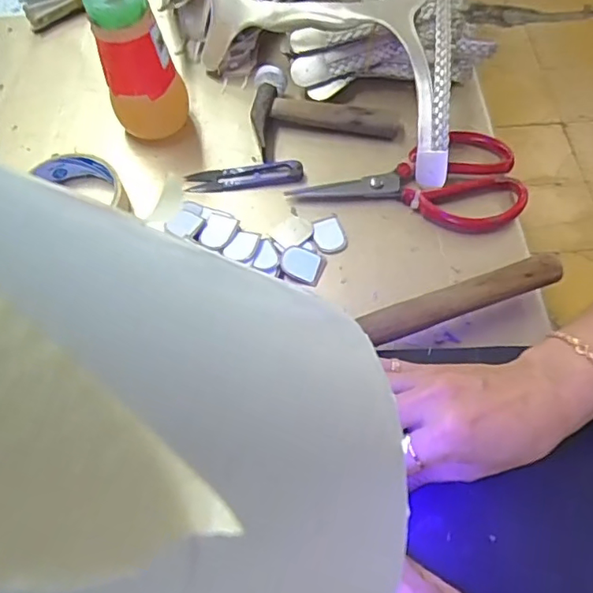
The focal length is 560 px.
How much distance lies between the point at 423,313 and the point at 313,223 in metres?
0.13

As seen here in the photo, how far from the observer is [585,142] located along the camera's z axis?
143.8 cm

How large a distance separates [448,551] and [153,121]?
41.3 cm

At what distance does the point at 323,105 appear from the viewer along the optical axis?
50.1 cm

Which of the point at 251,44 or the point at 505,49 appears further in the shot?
the point at 505,49

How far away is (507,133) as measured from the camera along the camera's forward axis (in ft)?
4.74

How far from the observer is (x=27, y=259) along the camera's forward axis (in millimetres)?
94

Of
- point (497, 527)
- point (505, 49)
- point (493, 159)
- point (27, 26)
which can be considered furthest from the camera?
point (505, 49)

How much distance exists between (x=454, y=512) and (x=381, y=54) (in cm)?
38.9

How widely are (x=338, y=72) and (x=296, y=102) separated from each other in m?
0.05

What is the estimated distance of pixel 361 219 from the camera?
1.525 feet

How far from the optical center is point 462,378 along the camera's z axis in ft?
1.05

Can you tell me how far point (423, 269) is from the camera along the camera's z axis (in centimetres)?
44.9

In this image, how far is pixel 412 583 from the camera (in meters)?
0.26

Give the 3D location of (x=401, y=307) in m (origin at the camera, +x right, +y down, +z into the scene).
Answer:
(0.073, 0.008, 0.388)

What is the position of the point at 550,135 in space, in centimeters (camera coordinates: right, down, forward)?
(65.6, -41.7, 144.5)

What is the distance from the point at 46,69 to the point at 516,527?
1.878ft

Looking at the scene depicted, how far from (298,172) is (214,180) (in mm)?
73

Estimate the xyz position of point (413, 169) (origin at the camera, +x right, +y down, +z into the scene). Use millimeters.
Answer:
(102, -110, 485)

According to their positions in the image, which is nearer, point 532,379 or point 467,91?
point 532,379

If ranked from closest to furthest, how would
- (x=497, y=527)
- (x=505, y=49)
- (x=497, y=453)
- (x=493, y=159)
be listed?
(x=497, y=453) < (x=497, y=527) < (x=493, y=159) < (x=505, y=49)

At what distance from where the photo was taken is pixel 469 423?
0.30 meters
